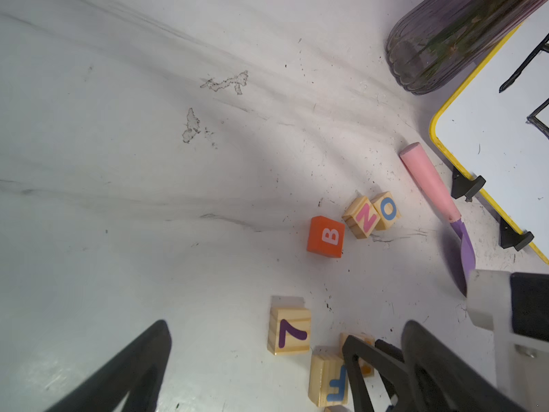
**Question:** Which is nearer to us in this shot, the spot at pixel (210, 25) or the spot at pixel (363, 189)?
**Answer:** The spot at pixel (210, 25)

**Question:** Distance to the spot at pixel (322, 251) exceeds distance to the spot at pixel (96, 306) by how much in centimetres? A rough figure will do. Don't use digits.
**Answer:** Five centimetres

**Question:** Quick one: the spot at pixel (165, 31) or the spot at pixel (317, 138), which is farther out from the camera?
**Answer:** The spot at pixel (317, 138)

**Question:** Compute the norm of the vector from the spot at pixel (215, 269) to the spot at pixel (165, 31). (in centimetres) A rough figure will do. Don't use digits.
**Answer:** Eighteen centimetres

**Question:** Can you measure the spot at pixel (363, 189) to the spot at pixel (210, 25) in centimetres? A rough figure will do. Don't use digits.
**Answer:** Twenty-one centimetres

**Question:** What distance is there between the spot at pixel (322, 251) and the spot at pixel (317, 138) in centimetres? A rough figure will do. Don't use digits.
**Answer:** Eleven centimetres

